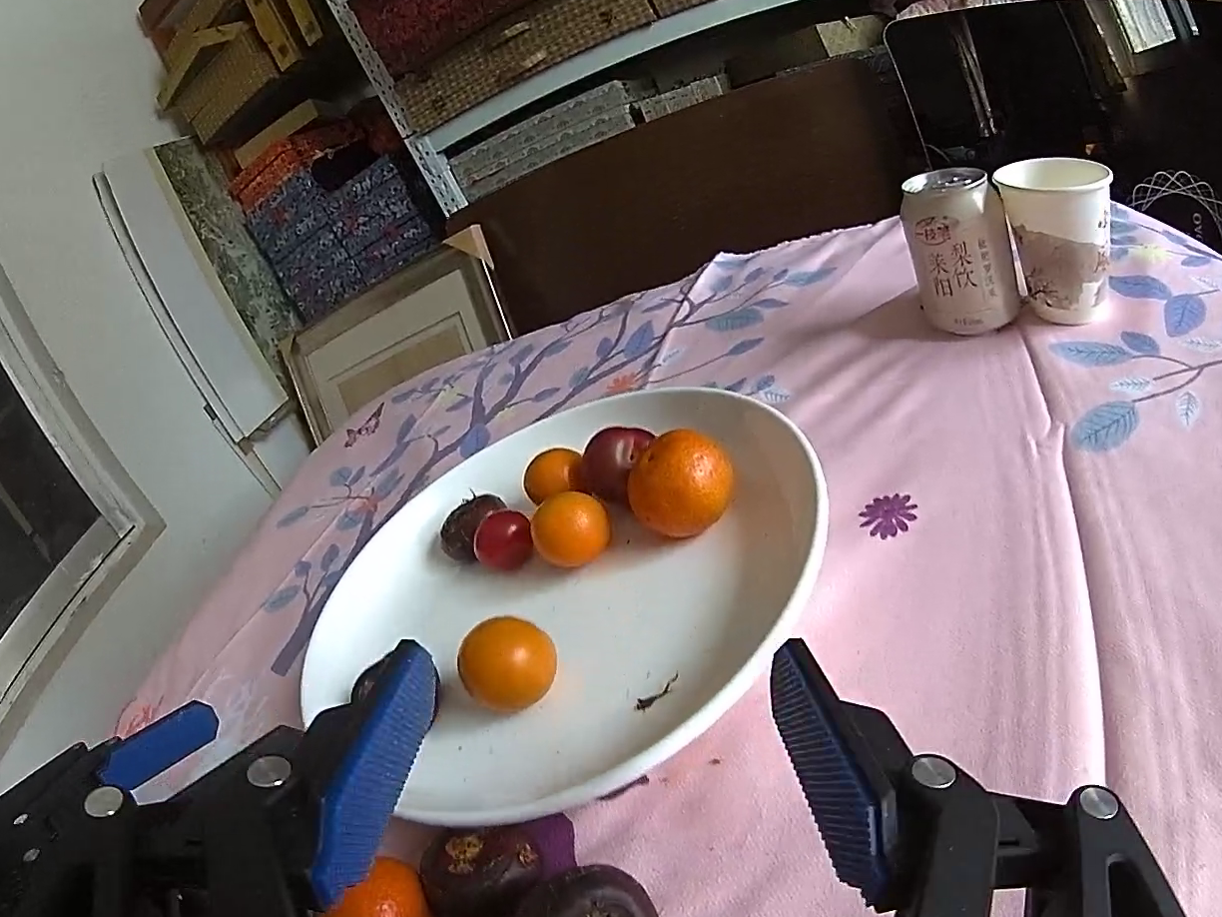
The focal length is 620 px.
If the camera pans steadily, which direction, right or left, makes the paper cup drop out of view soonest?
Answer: left
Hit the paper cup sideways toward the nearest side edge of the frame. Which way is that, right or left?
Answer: right
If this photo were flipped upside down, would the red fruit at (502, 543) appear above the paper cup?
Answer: yes
